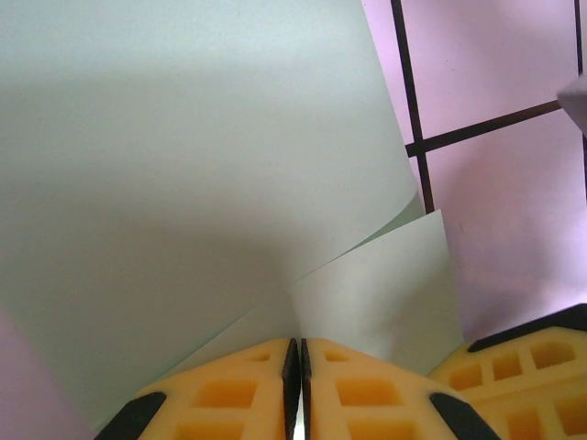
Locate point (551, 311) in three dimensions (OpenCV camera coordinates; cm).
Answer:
(11.3, 3.9, 15.6)

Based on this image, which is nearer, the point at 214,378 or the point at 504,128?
the point at 214,378

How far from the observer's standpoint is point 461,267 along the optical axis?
0.125m

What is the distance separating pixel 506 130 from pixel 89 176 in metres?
0.134

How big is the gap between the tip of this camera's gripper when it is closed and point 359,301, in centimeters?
2.3

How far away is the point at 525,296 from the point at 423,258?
63mm

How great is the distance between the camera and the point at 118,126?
71 millimetres

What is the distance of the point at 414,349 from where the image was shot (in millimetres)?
114

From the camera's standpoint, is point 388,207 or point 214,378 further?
point 388,207

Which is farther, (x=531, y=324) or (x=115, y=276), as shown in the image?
(x=531, y=324)

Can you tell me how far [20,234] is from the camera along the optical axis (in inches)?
2.57

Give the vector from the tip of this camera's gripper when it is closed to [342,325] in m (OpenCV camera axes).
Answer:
(0.013, -0.005, 0.008)

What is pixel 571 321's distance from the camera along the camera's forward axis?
0.331 feet

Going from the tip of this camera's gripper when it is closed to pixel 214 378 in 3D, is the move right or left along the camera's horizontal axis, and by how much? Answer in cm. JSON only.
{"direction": "left", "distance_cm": 1.6}

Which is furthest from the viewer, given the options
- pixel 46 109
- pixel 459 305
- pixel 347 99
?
pixel 459 305

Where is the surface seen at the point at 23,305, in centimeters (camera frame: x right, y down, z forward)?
(-4.9, 1.5, 6.6)

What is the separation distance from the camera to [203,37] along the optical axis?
7.8cm

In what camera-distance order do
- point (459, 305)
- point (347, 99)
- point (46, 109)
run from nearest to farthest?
1. point (46, 109)
2. point (347, 99)
3. point (459, 305)

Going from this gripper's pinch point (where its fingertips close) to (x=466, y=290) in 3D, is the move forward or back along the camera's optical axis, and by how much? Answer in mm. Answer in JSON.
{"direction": "forward", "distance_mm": 33}

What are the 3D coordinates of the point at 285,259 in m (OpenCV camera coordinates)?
(-0.002, 0.010, 0.092)

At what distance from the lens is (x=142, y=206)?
0.245 feet

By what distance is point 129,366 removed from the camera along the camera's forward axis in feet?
0.249

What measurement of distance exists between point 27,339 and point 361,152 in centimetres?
8.7

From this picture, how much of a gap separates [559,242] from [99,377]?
17.5 centimetres

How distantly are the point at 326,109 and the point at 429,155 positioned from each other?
0.131 feet

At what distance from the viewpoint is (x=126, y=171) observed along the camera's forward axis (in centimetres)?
7.3

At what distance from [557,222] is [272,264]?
0.133 m
